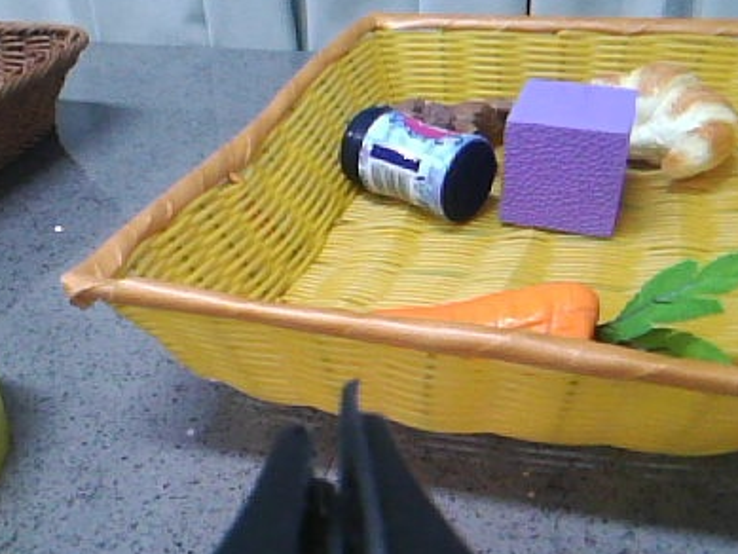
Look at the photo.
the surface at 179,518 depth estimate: 13.5 in
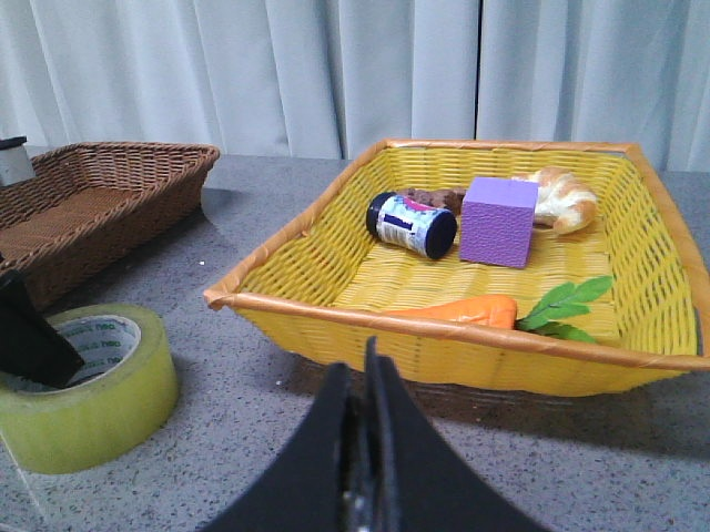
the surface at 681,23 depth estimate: 24.7 in
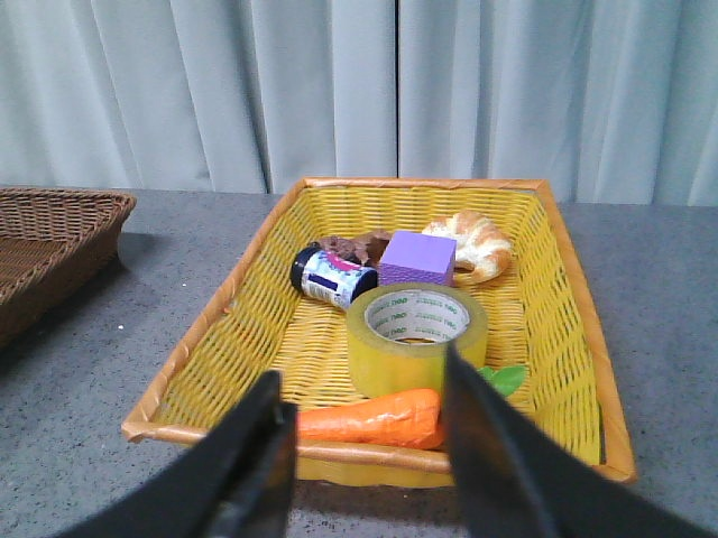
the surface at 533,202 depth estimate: 23.9 in
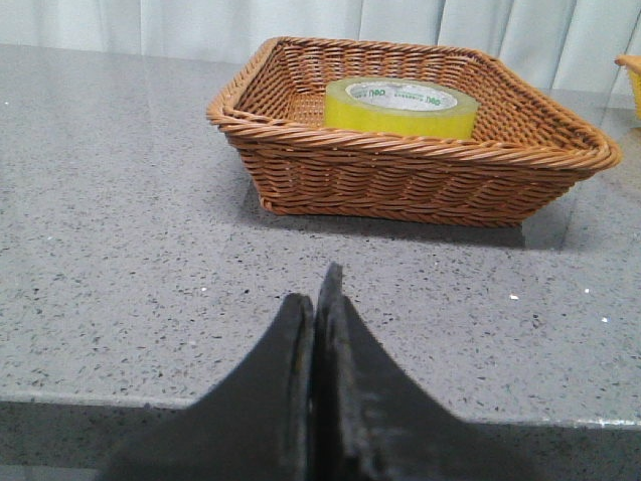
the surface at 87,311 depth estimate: 8.9 in
